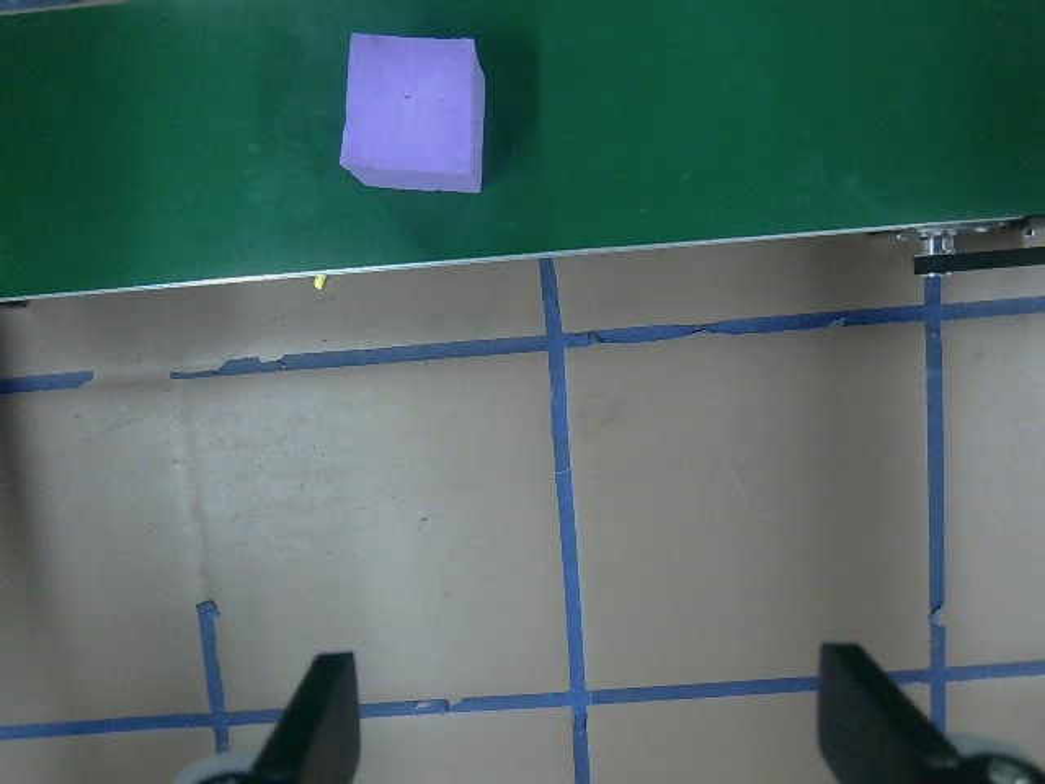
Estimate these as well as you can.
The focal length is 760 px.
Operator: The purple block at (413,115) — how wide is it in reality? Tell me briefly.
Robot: Just about 6.7 cm.
